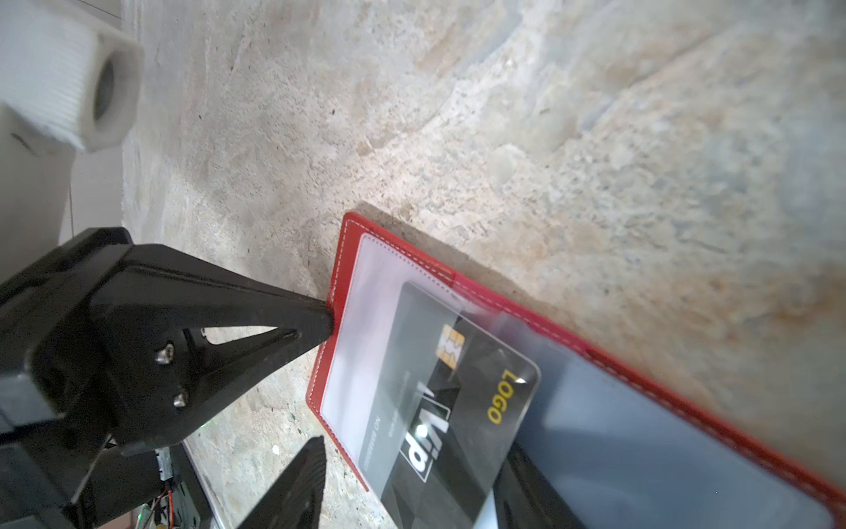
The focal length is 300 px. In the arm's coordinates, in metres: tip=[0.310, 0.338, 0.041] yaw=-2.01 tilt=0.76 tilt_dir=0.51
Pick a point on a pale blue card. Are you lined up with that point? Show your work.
Pale blue card: at (641, 435)
Where the gripper would land, going straight down: (427, 437)
Offset right in the picture ≈ 0.060 m
Offset up in the picture ≈ 0.016 m
Picture right, in the arm's axes = (cos(yaw), sin(yaw)) = (cos(-2.01), sin(-2.01)) = (-0.425, -0.905)
Picture up, in the arm's axes = (-sin(yaw), cos(yaw)) = (0.905, -0.425)
Move = offset right * picture right + offset up * picture up = 0.060 * (-0.425, -0.905) + 0.016 * (0.905, -0.425) = (-0.011, -0.061) m
New position = tip + move = (0.310, 0.338) + (-0.011, -0.061) = (0.299, 0.277) m
Length of the move = sqrt((-0.011)^2 + (-0.061)^2) = 0.062 m
Lined up (within 0.02 m)? 0.062 >= 0.02, so no
